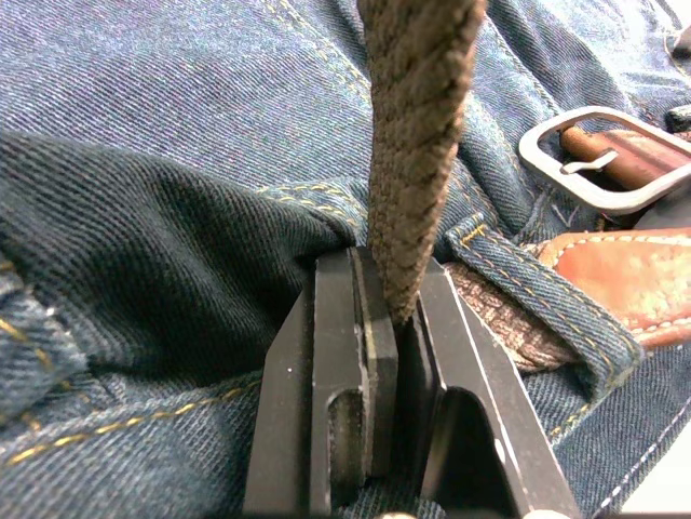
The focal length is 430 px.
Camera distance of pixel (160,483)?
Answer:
The estimated depth of pixel (160,483) from the camera is 0.062 m.
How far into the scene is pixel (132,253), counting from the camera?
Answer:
Along the camera's viewing axis, pixel (132,253) is 0.067 m out.
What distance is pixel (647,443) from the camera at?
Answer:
Along the camera's viewing axis, pixel (647,443) is 0.091 m out.
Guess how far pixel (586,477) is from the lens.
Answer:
Pixel (586,477) appears at a camera distance of 0.085 m.
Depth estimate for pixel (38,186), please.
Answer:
Pixel (38,186) has a depth from the camera of 0.061 m.
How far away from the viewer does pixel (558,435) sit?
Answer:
The distance between the camera and pixel (558,435) comes out to 0.084 m.
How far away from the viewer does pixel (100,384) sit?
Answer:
From the lens, pixel (100,384) is about 0.070 m away.
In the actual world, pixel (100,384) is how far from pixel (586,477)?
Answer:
distance from pixel (100,384) to pixel (586,477) is roughly 0.095 m
